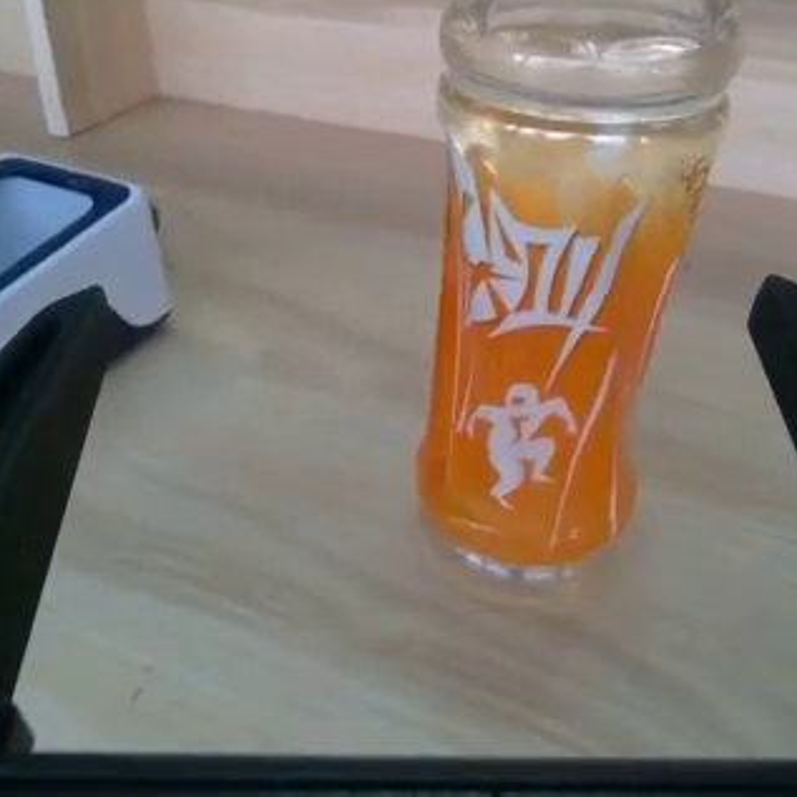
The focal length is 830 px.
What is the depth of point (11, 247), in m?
0.312
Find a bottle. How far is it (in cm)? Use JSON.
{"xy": [589, 28], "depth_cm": 16.2}
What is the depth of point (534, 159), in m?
0.174
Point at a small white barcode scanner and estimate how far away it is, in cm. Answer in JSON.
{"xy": [36, 230], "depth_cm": 32.0}
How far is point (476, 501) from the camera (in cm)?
23.3
